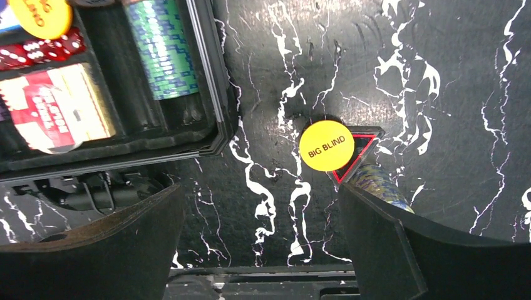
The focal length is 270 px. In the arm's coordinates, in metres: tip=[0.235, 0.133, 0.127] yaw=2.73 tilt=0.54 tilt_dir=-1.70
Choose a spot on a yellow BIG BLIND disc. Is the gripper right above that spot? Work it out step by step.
Yellow BIG BLIND disc: at (327, 140)
Where the gripper would land: (275, 128)
Gap right in the picture ≈ 0.047 m
Gap up in the picture ≈ -0.006 m
Picture right, in the arm's axes = (cos(yaw), sin(yaw)) = (cos(2.73), sin(2.73)) = (-0.916, 0.400)
Picture up, in the arm's axes = (-sin(yaw), cos(yaw)) = (-0.400, -0.916)
Move = gap right * picture right + gap up * picture up = 0.047 * (-0.916, 0.400) + (-0.006) * (-0.400, -0.916) = (-0.041, 0.024) m
Target = tip + move = (0.235, 0.133) + (-0.041, 0.024) = (0.194, 0.157) m
Distance to move = sqrt((-0.041)^2 + 0.024^2) = 0.048 m
Lined up (within 0.02 m)? 0.048 >= 0.02, so no
